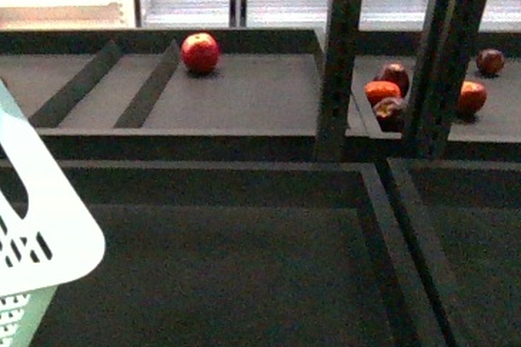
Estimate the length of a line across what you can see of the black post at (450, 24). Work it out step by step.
True size ≈ 7.4 cm
Opposite edges: (425, 17), (477, 32)
Size in pixels = √((477 − 425)² + (32 − 17)²) = 54 px
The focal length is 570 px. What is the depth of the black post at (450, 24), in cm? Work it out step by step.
Distance from the camera = focal length × true size ÷ size in pixels = 570 × 7.4 ÷ 54 = 78.1 cm
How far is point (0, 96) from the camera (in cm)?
41.5
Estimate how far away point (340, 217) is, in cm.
89.5
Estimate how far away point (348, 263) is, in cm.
79.6
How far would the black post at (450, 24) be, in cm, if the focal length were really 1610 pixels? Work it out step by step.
Distance from the camera = focal length × true size ÷ size in pixels = 1610 × 7.4 ÷ 54 = 220.6 cm
